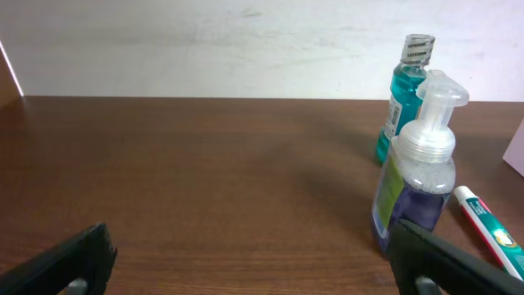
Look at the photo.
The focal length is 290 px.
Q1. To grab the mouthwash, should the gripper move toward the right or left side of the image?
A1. right

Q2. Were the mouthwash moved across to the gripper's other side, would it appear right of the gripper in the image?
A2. no

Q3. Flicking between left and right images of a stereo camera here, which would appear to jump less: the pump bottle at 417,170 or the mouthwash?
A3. the mouthwash

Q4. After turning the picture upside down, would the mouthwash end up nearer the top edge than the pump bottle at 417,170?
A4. no

